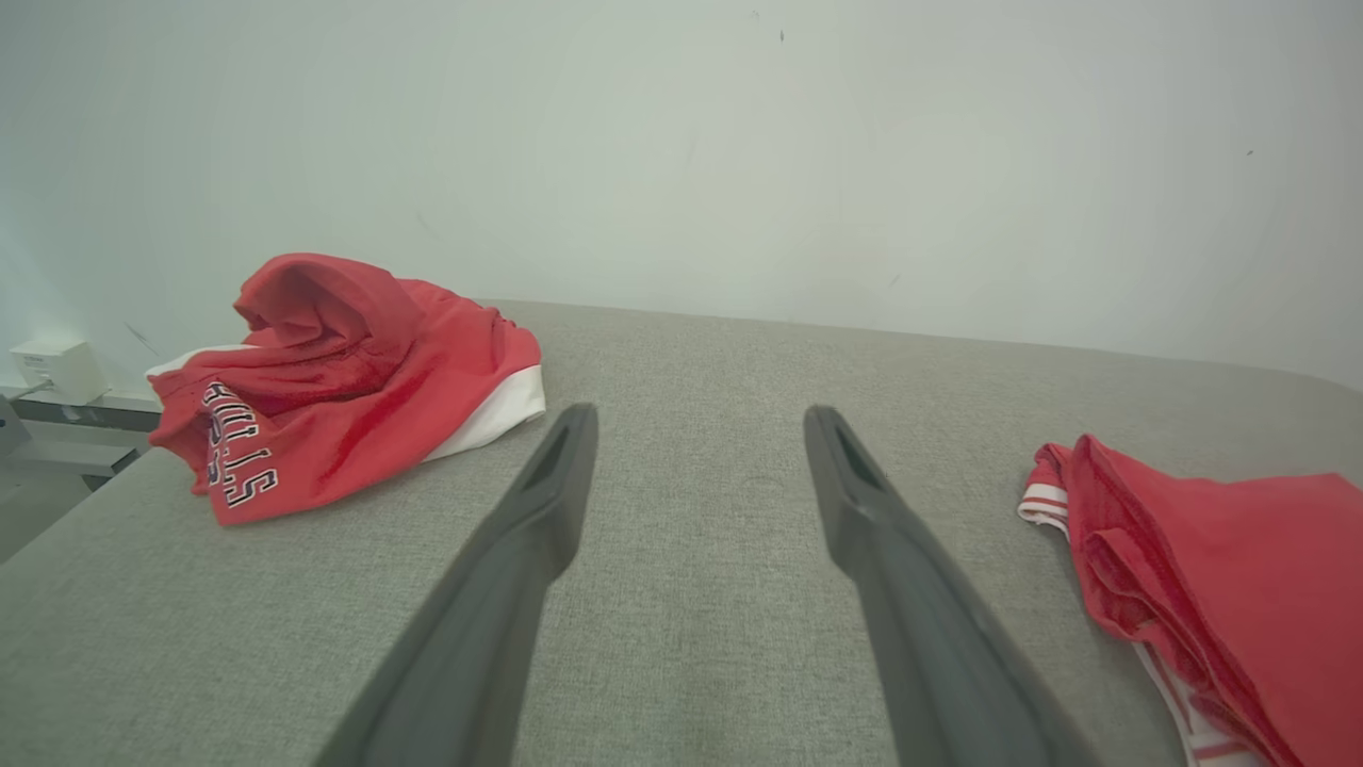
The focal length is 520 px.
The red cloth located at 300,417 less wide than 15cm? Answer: yes
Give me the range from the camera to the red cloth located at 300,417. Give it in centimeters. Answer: The camera is 24cm from the red cloth located at 300,417.
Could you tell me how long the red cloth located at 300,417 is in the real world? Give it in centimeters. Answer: I'd say 18cm.
